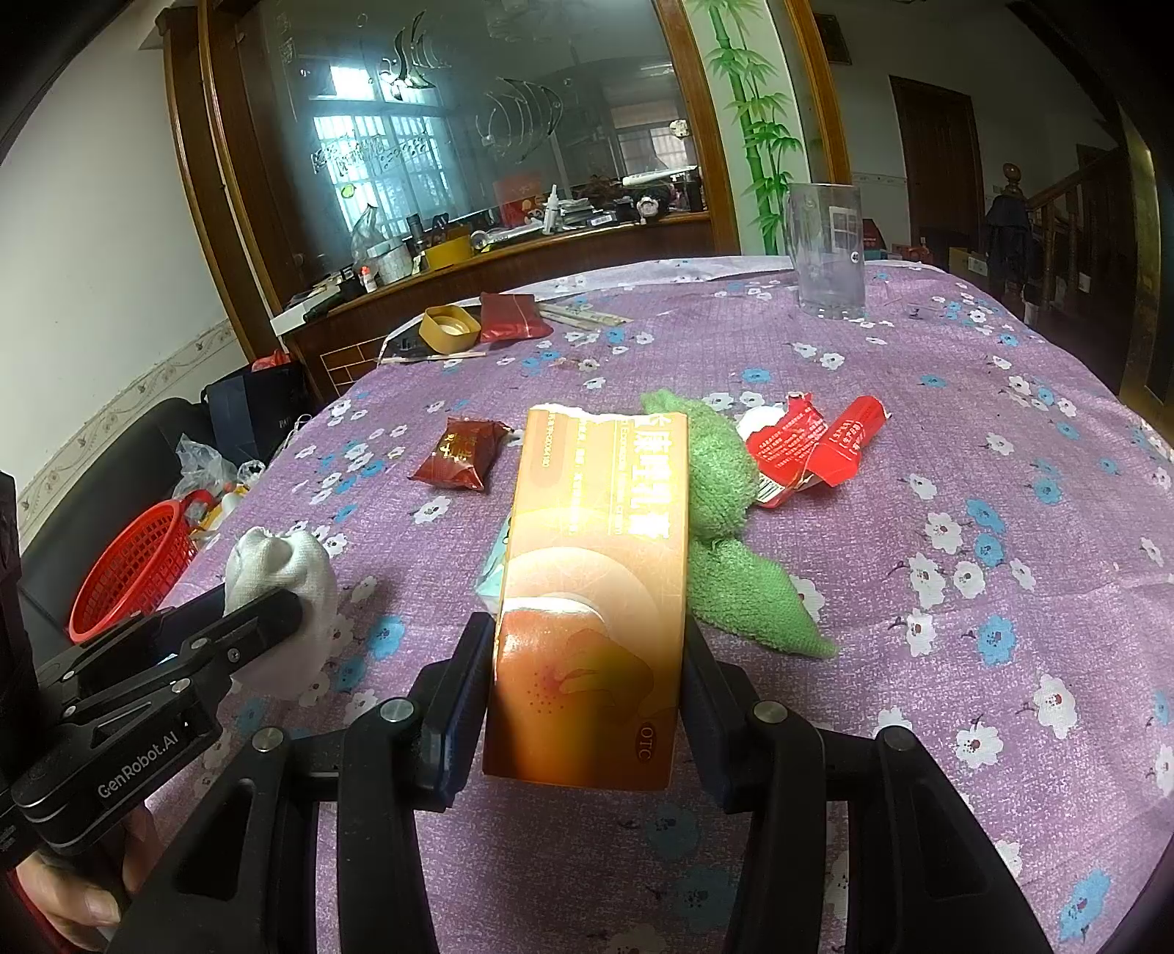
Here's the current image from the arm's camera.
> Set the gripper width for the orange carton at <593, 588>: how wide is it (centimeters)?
4.5 centimeters
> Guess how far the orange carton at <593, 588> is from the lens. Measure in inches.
4.2 inches
